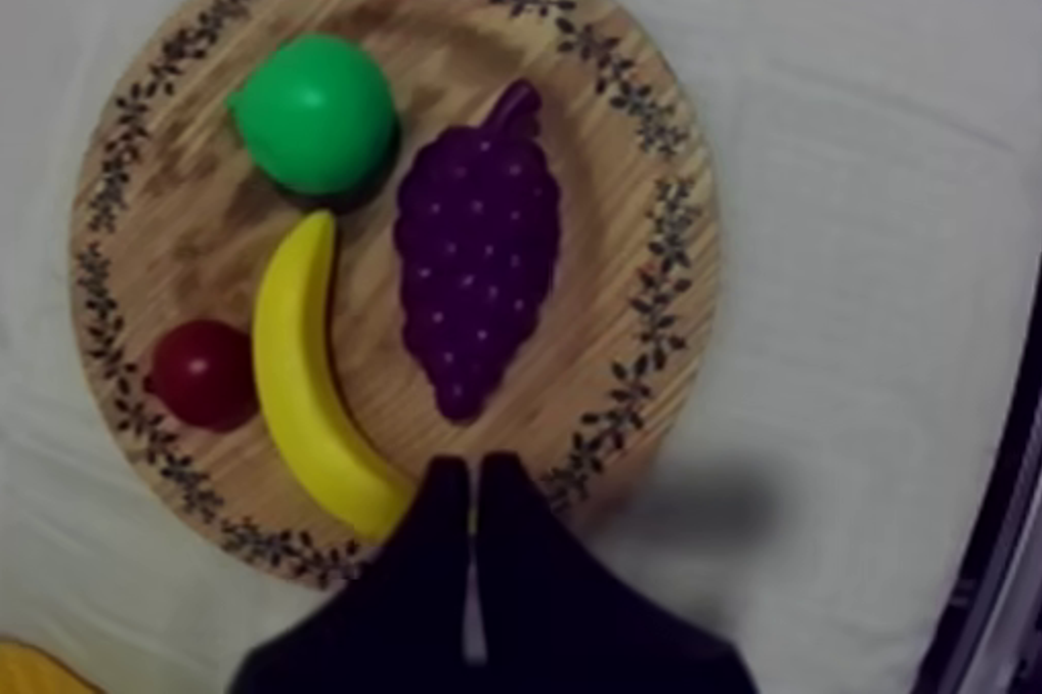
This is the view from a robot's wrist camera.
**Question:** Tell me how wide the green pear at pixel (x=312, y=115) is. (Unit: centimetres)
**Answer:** roughly 6.9 centimetres

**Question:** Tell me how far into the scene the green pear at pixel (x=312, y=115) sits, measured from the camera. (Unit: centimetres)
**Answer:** Estimated at 31.0 centimetres.

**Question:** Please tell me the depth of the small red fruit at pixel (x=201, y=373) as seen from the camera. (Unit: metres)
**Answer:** The small red fruit at pixel (x=201, y=373) sits about 0.339 metres away.

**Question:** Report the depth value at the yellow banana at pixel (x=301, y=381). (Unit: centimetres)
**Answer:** Roughly 33.3 centimetres.

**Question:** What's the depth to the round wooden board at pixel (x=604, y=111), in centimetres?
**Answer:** About 33.6 centimetres.

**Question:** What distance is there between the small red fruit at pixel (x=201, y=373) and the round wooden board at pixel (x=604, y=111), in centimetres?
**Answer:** It's about 21.2 centimetres.

